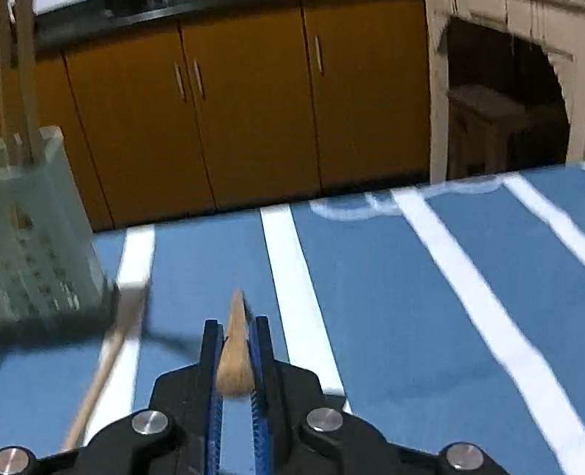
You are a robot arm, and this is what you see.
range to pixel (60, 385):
27.3 centimetres
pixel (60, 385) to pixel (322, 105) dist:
131.5 centimetres
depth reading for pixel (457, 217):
40.6 centimetres
